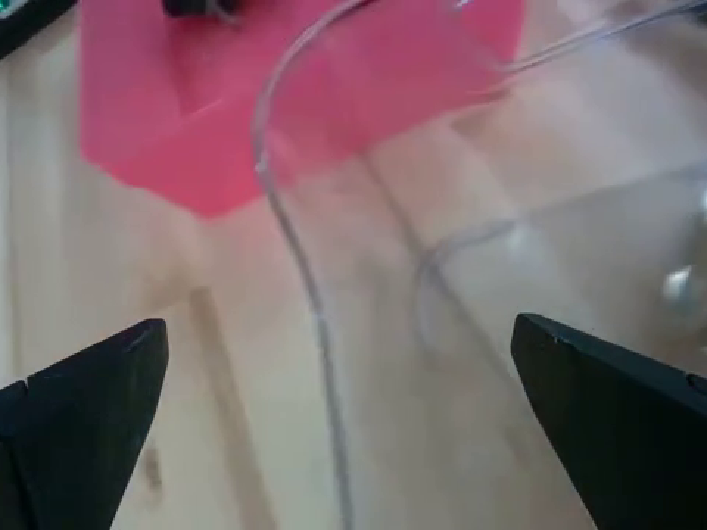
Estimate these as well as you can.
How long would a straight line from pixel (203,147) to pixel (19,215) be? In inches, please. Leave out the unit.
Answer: 7
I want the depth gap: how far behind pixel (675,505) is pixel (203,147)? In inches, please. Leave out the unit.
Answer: 4
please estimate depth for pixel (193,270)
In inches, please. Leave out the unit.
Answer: 9
